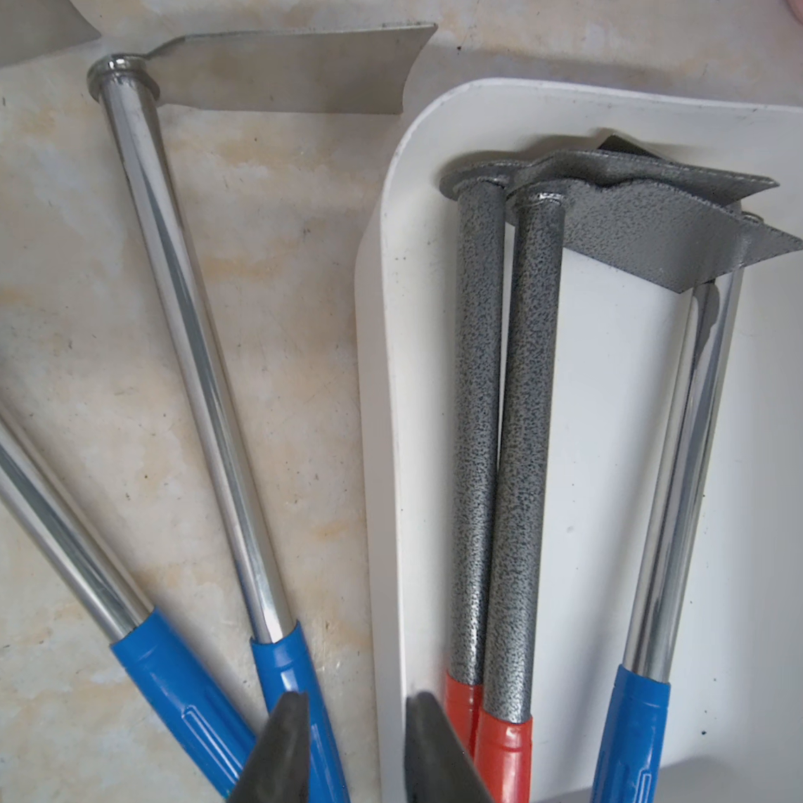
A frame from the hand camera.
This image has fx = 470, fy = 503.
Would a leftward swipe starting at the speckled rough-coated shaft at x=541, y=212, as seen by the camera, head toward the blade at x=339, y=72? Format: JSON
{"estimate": "yes"}
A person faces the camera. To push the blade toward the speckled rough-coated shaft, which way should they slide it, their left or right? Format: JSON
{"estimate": "left"}
